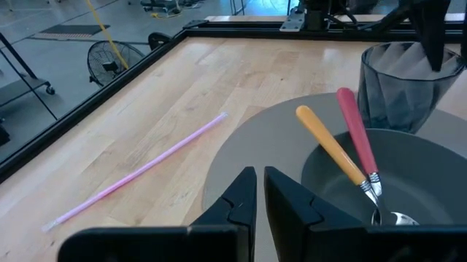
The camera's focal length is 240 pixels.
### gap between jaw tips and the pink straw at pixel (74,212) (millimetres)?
296 millimetres.

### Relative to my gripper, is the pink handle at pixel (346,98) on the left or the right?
Right.

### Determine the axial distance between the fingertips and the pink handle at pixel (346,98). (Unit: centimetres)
15.4 centimetres.

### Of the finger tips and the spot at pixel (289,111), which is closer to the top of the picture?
The spot at pixel (289,111).

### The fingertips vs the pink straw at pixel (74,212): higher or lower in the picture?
Higher.

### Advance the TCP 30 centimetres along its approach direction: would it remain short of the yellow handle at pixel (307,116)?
No.

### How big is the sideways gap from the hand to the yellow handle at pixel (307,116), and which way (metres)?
Right 0.064 metres.

